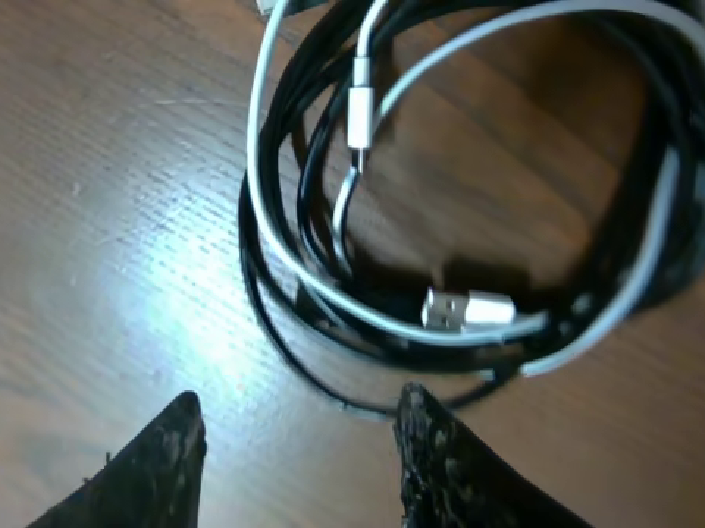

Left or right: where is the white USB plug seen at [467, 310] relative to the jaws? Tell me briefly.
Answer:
Right for the white USB plug seen at [467, 310].
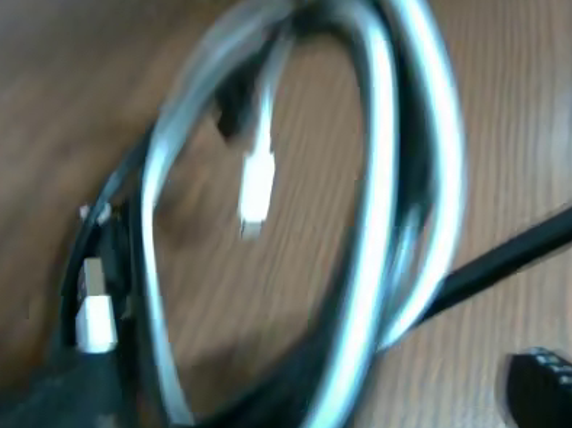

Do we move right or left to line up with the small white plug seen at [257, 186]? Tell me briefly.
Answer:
Left.
